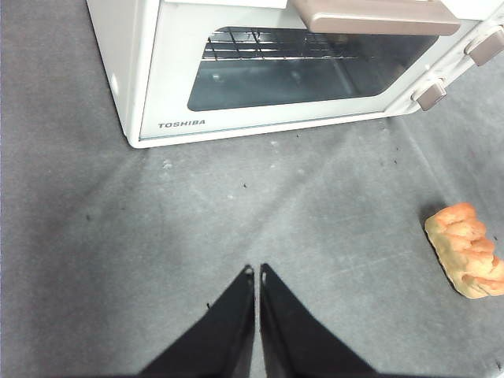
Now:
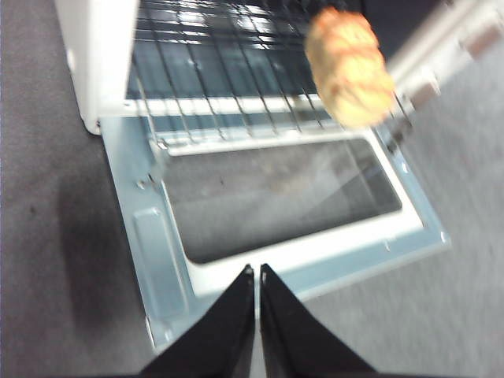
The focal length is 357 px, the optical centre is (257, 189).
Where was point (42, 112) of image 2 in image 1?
[87, 128]
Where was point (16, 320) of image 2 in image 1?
[81, 311]
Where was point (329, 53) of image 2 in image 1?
moved
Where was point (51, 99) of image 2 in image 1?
[94, 116]
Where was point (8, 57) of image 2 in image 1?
[53, 78]
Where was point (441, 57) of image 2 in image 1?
[445, 65]
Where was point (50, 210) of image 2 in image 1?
[101, 216]
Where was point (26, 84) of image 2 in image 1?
[71, 103]
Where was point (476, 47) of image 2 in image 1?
[478, 57]
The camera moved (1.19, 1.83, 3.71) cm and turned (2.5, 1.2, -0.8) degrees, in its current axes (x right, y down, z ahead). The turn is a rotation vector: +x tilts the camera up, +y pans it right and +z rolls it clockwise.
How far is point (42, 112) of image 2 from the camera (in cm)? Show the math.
Same point in image 1: (87, 128)
Lens distortion: small
Corrected for the turn = (87, 128) rotated by (-2.5, -1.2, 0.8) degrees = (80, 141)
Disparity in x = 80 − 42 = 38 px
Pixels from centre = 80 − 257 = -177 px
Depth = (focal length × move right − pixels from centre × move ahead) / disparity = (357 × 1.19 − (-177) × 3.71) / 38 = (424.83 − (-656.67)) / 38 = 1081.5 / 38 = 28.5 cm
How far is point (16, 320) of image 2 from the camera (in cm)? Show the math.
Same point in image 1: (81, 311)
Lens distortion: small
Corrected for the turn = (81, 311) rotated by (-2.5, -1.2, 0.8) degrees = (67, 327)
Disparity in x = 67 − 16 = 51 px
Pixels from centre = 67 − 257 = -190 px
Depth = (focal length × move right − pixels from centre × move ahead) / disparity = (357 × 1.19 − (-190) × 3.71) / 51 = (424.83 − (-704.9)) / 51 = 1129.73 / 51 = 22.2 cm
